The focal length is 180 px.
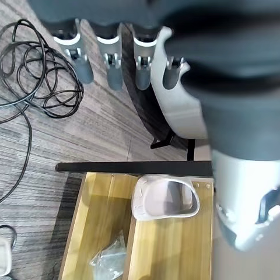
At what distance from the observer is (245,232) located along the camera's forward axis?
115 mm

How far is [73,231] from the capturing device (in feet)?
1.313

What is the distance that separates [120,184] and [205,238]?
0.869ft

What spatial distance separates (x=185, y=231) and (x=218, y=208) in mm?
414

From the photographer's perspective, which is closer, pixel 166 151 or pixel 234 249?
pixel 234 249

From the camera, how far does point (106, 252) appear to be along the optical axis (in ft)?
1.476

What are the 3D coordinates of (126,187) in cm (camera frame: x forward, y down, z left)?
(54.9, 14.6, 4.3)

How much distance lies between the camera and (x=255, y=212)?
100 millimetres

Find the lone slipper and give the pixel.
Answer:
(165,198)

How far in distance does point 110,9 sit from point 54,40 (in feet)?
1.851

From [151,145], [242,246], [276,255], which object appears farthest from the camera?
[151,145]

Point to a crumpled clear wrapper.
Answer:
(104,262)

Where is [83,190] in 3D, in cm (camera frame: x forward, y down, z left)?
(43.0, 12.4, 13.8)

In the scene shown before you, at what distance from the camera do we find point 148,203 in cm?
31.6

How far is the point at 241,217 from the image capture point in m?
0.106

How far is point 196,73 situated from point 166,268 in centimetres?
45.8

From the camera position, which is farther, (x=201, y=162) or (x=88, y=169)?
(x=88, y=169)

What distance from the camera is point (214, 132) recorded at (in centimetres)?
7.8

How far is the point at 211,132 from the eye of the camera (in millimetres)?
80
